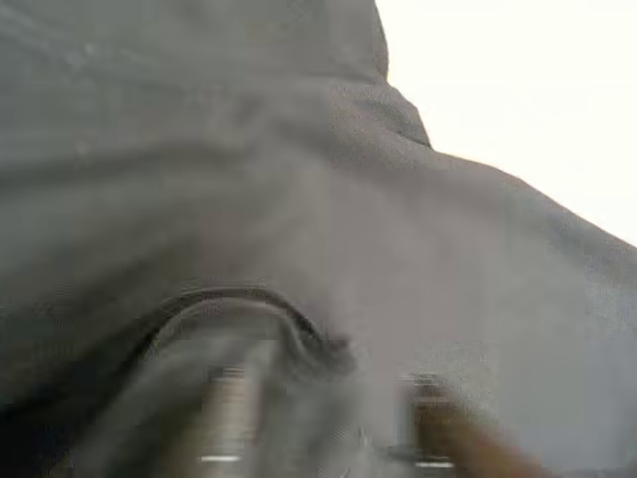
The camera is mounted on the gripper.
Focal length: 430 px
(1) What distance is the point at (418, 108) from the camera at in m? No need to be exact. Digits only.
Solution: 0.23
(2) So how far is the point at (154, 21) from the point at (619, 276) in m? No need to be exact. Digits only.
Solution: 0.31
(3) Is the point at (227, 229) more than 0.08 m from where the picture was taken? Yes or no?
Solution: Yes.
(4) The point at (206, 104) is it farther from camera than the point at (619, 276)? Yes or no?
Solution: No.
